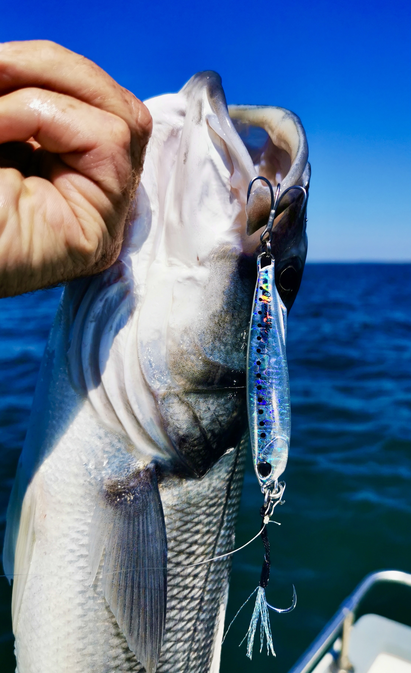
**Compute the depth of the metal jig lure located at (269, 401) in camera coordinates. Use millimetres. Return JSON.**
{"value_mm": 206}

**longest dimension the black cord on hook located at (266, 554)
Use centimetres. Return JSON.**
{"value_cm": 2.6}

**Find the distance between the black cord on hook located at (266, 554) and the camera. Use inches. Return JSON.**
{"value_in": 8.6}

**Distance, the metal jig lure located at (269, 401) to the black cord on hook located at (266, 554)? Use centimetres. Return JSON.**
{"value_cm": 5.2}

